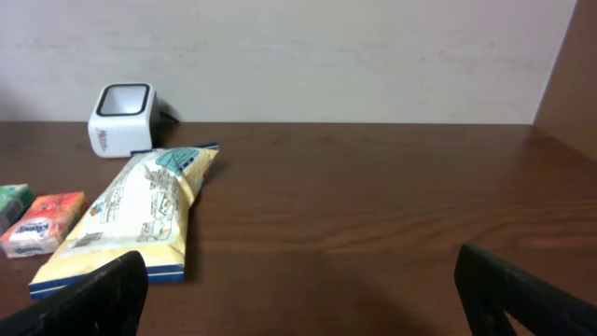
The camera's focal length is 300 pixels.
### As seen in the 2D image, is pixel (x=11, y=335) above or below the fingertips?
below

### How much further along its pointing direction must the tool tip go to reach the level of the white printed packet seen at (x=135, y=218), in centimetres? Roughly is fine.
roughly 18 centimetres

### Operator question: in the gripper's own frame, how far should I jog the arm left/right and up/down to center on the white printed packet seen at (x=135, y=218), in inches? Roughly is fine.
6 inches to the left, 4 inches down

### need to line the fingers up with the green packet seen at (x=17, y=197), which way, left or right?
left

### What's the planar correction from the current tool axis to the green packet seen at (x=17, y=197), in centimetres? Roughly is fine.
32 centimetres to the left, 10 centimetres down

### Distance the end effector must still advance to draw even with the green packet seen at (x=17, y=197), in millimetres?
roughly 225 millimetres

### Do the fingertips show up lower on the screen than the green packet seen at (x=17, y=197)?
yes

